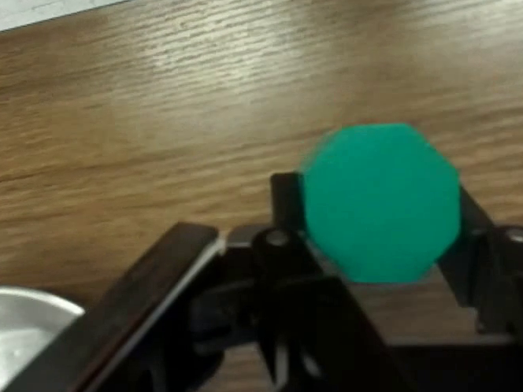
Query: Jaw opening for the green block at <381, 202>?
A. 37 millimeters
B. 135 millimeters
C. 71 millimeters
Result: A
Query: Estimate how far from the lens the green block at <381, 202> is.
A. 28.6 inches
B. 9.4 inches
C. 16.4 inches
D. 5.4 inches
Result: D
